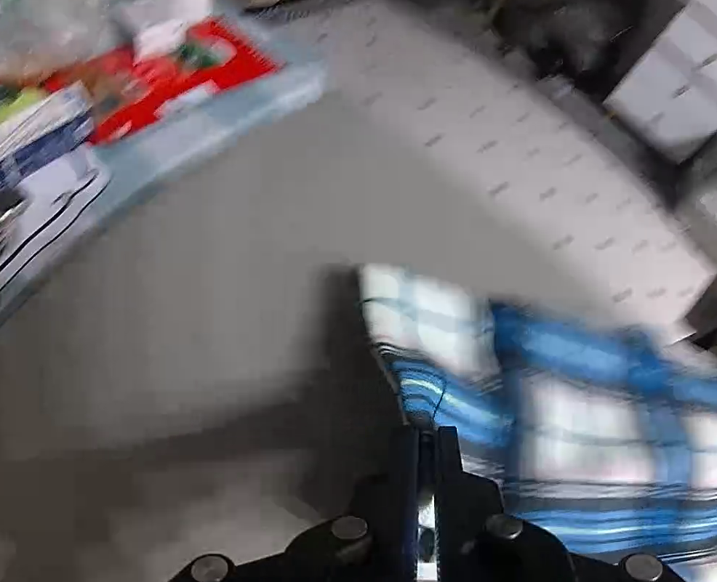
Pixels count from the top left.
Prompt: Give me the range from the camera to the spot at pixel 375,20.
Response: 120.5 cm

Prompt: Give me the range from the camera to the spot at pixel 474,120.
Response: 104.4 cm

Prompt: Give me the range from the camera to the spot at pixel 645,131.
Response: 117.3 cm

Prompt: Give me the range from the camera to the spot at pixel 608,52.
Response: 116.7 cm

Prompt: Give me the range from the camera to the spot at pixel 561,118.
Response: 118.6 cm

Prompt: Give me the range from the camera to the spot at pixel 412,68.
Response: 109.9 cm

